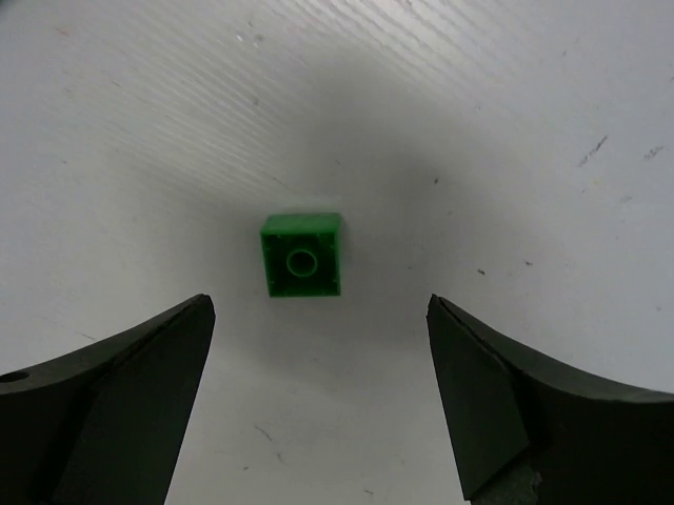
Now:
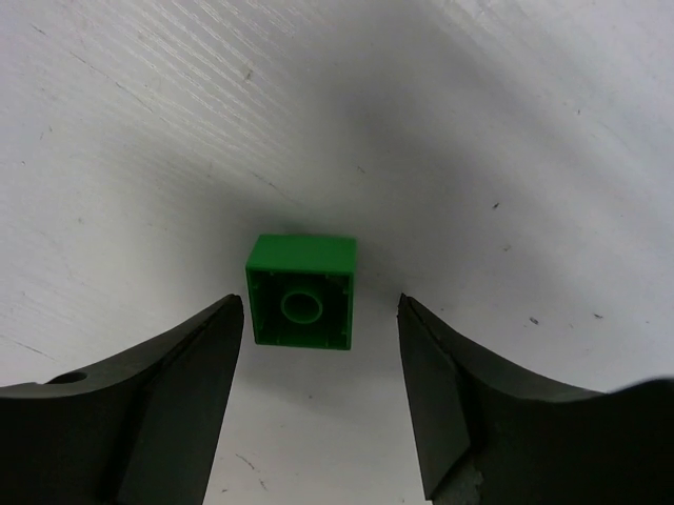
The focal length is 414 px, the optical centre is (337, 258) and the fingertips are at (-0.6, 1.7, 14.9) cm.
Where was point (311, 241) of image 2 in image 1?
[306, 216]
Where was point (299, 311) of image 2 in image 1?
[300, 266]
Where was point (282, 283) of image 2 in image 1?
[287, 246]
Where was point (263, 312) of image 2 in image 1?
[274, 269]
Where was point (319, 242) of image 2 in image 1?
[313, 216]
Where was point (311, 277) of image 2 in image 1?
[307, 238]
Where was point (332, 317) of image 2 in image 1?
[324, 269]
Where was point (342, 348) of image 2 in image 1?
[335, 294]
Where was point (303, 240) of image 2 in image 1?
[301, 215]
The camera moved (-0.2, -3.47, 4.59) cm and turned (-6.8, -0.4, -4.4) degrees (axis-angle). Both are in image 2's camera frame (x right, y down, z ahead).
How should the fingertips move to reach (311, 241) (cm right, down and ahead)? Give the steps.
In image 1: (306, 216)
Lens distortion: small
Without the rotation = (306, 216) rotated by (6.8, 0.4, 4.4) degrees = (314, 163)
Disparity in y = 163 - 241 = -78 px
Pixels from centre = 163 - 258 = -95 px
Depth = (focal length * move down - pixels from centre * move ahead) / disparity = (414 * (-3.47) - (-95) * 4.59) / (-78) = (-1436.58 - (-436.05)) / (-78) = -1000.53 / (-78) = 12.8 cm
Right of the camera = (x - centre x) * depth / focal length = (311 - 337) * 12.8 / 414 = -0.8 cm
Down from the camera = (y - centre y) * depth / focal length = (241 - 258) * 12.8 / 414 = -0.5 cm
From the fingertips = (right, down, depth) - fingertips = (-0.8, -0.5, 12.8) - (-0.6, 1.7, 14.9) = (-0.2, -2.2, -2.1) cm
Would closing now pinch that exact spot? no
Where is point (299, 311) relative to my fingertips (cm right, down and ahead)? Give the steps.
In image 1: (300, 266)
Lens distortion: small
Without the rotation = (300, 266) rotated by (6.8, 0.4, 4.4) degrees = (304, 214)
Disparity in y = 214 - 311 = -97 px
Pixels from centre = 214 - 258 = -44 px
Depth = (focal length * move down - pixels from centre * move ahead) / disparity = (414 * (-3.47) - (-44) * 4.59) / (-97) = (-1436.58 - (-201.96)) / (-97) = -1234.62 / (-97) = 12.7 cm
Right of the camera = (x - centre x) * depth / focal length = (299 - 337) * 12.7 / 414 = -1.2 cm
Down from the camera = (y - centre y) * depth / focal length = (311 - 258) * 12.7 / 414 = 1.6 cm
From the fingertips = (right, down, depth) - fingertips = (-1.2, 1.6, 12.7) - (-0.6, 1.7, 14.9) = (-0.6, -0.1, -2.2) cm
Would closing now pinch that exact spot? maybe
